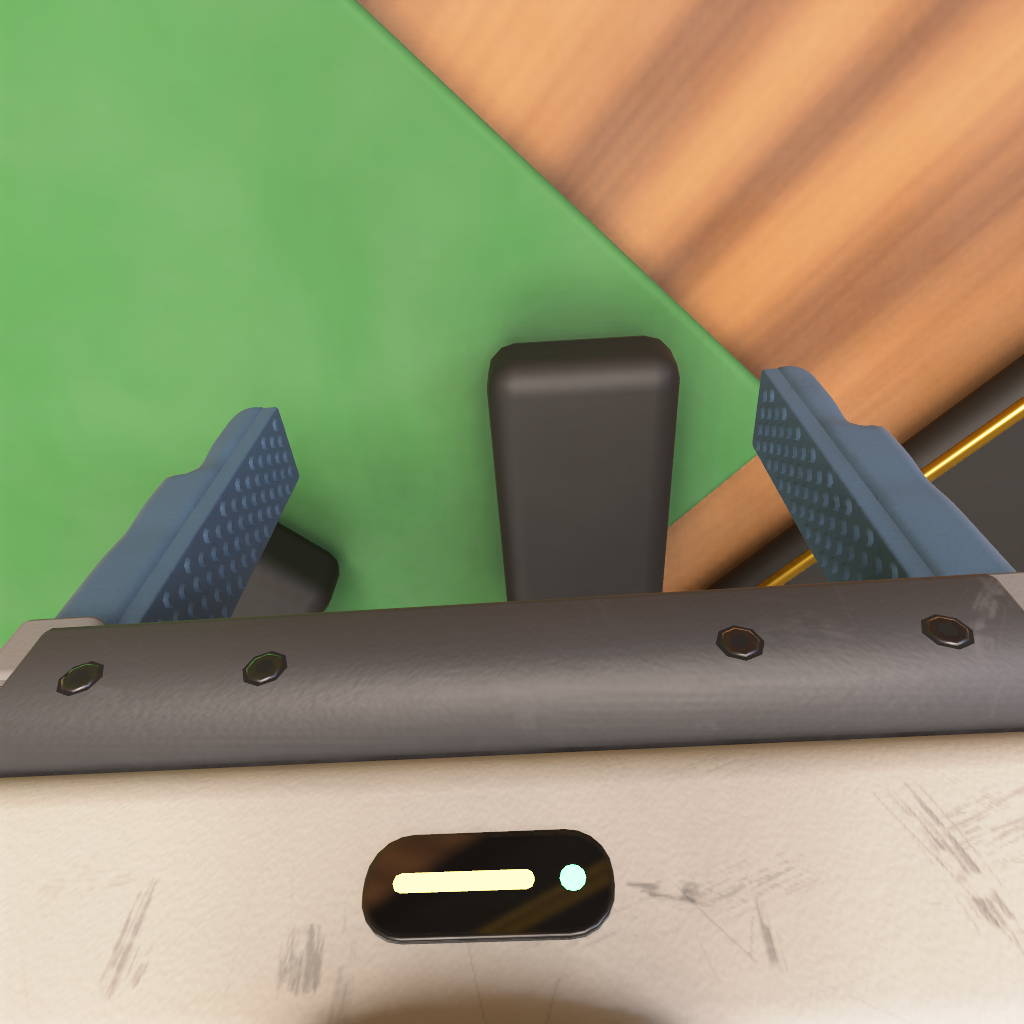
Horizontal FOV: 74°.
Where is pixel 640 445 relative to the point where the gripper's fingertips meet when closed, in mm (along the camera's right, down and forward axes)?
(34, 3, 23)

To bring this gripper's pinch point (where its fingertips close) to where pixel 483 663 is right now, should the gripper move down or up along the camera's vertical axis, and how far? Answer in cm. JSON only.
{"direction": "down", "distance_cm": 3.6}

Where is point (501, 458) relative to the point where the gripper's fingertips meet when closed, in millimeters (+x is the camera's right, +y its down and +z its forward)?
(-4, 6, 29)

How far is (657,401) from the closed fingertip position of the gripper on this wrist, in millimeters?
41

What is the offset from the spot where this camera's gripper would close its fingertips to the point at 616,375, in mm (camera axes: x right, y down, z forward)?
(25, -15, 13)

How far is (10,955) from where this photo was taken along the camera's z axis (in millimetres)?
51

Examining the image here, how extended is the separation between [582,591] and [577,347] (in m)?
0.08

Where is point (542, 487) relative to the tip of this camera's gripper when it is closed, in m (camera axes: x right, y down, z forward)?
(0.007, 0.014, 0.032)

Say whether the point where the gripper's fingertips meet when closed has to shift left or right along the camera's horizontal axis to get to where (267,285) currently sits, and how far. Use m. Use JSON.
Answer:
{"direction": "left", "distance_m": 0.069}

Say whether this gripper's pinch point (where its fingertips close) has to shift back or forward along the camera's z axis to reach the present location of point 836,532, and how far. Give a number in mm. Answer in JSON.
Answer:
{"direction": "back", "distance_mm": 44}

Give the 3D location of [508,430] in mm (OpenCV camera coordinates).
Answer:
(-1, -22, 185)

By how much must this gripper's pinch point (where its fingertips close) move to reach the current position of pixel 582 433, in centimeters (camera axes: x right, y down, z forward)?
(1.8, -0.1, 2.2)

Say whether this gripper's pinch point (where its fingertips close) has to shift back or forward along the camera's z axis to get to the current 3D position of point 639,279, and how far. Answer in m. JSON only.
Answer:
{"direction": "forward", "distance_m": 0.023}

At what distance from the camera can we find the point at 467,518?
23.3 centimetres

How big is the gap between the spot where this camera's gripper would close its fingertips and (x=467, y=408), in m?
0.05

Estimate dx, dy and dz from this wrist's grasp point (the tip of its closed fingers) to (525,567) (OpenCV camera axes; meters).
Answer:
(0.003, 0.038, 0.049)

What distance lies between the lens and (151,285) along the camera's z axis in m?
0.19

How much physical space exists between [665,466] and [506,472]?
0.147 feet

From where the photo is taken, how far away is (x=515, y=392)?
0.584 feet

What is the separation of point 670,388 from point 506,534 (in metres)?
0.07
